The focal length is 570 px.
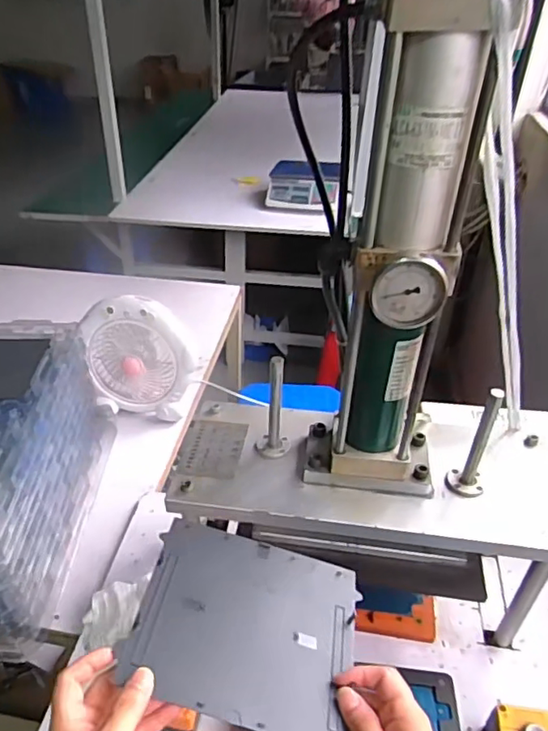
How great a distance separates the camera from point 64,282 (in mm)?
1657

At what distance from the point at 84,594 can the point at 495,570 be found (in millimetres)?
647

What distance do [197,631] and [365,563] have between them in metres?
0.357

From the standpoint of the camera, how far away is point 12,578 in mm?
690

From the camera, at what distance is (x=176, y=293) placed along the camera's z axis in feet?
5.361

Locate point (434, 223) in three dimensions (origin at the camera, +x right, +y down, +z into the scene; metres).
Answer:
(0.141, -0.120, 0.550)

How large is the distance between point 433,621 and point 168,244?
1.752 metres

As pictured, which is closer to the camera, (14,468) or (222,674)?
(222,674)

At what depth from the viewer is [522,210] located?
5.973 ft

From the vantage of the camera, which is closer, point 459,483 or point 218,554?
point 218,554

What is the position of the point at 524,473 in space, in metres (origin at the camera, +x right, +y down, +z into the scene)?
(0.326, 0.148, 0.755)

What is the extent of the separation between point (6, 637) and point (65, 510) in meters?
0.217

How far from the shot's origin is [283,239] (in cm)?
211.8

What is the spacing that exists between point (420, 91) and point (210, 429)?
470 mm

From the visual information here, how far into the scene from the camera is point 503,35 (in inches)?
18.38

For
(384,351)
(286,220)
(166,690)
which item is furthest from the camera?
(286,220)

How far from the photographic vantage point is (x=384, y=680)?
0.416m

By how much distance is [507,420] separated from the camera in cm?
79.9

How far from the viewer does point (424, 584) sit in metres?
0.712

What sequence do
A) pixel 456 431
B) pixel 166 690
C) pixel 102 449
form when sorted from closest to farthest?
pixel 166 690, pixel 456 431, pixel 102 449

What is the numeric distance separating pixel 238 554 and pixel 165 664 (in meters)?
0.134

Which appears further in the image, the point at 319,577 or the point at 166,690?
the point at 319,577

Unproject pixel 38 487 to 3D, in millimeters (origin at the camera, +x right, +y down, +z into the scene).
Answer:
(-354, 186, 801)
